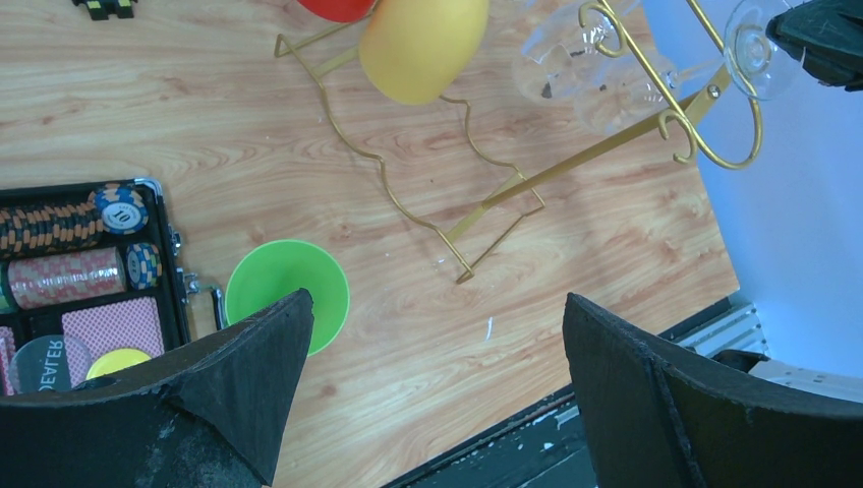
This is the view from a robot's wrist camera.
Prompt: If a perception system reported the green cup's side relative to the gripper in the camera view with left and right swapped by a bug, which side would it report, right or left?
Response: right

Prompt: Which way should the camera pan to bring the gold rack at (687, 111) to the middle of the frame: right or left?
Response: right

